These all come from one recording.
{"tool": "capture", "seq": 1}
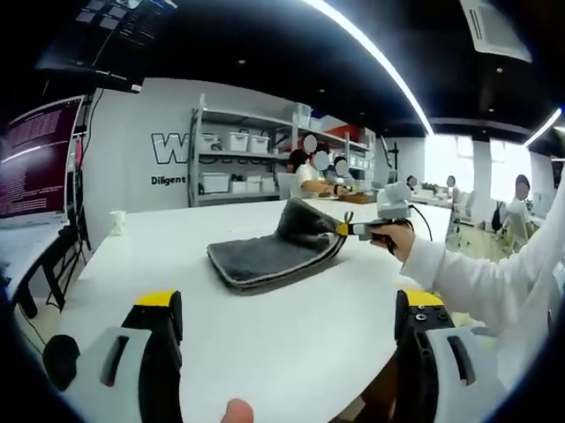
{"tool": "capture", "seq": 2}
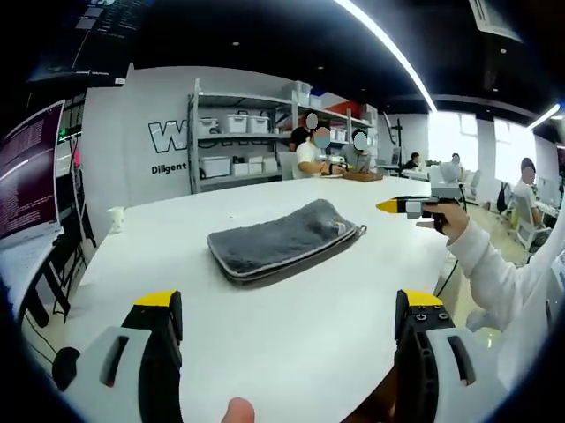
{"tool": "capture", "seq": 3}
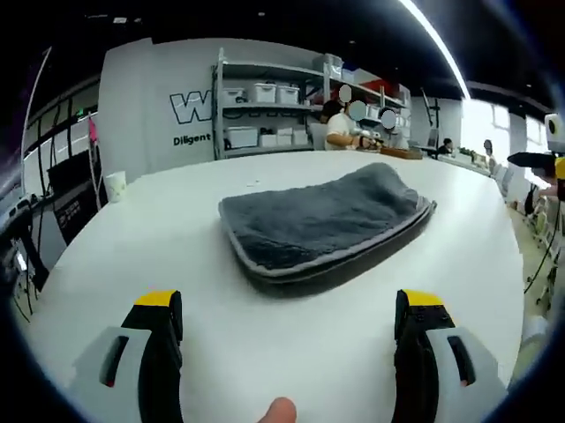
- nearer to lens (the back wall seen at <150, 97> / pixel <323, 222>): pixel <323, 222>
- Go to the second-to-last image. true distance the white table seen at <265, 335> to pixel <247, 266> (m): 0.12
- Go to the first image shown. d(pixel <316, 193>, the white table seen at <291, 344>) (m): 1.76
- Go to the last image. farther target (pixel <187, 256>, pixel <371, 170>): pixel <371, 170>
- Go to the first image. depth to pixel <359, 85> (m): 2.80
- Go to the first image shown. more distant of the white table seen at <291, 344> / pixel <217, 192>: pixel <217, 192>
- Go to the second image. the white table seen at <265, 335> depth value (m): 0.19
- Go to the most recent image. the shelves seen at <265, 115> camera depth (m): 2.61
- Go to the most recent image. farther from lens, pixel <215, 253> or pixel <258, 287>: pixel <215, 253>
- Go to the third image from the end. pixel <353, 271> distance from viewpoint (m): 0.37
